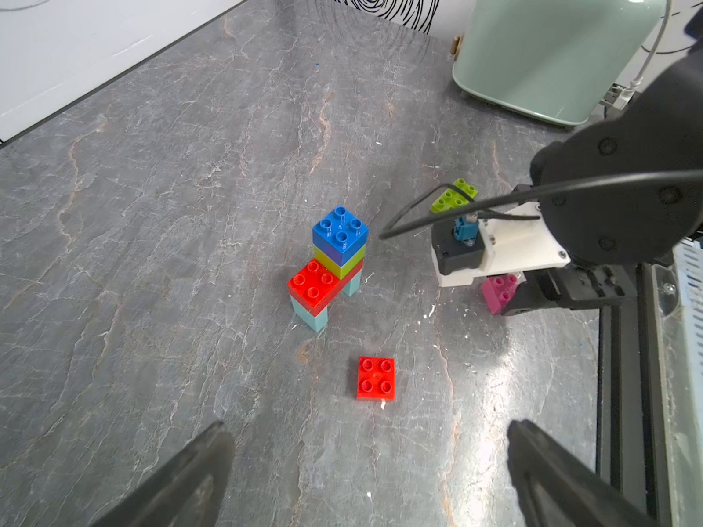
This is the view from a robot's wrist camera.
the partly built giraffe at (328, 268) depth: 0.25 m
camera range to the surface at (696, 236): 0.37 m
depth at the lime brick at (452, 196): 0.37 m
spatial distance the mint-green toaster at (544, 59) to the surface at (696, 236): 0.31 m
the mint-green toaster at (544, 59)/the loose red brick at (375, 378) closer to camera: the loose red brick
